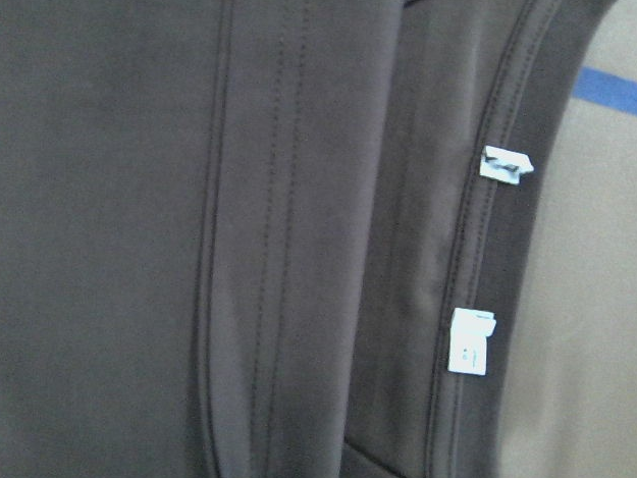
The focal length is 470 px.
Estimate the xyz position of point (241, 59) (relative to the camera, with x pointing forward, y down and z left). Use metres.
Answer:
(0.135, -0.051, 0.022)

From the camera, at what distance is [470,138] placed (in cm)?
14.1

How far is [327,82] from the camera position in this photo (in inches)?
5.33

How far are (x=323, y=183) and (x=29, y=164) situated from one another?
84 mm

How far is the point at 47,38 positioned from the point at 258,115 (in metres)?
0.062

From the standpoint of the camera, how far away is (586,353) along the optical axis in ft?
0.497

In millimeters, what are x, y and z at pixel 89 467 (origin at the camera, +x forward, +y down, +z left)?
(140, 68, 68)

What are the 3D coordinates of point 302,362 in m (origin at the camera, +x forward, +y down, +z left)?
(0.139, 0.036, 0.005)

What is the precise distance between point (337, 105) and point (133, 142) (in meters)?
0.060

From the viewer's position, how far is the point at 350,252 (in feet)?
0.449

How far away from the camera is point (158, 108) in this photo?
0.135m

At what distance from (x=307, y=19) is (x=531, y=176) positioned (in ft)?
0.266

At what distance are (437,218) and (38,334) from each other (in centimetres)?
12.2

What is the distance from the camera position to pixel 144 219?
13.6 centimetres

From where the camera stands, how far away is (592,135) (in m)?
0.148

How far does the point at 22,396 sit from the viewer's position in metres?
0.137

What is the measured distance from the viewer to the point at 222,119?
0.136m

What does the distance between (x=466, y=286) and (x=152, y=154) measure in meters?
0.101
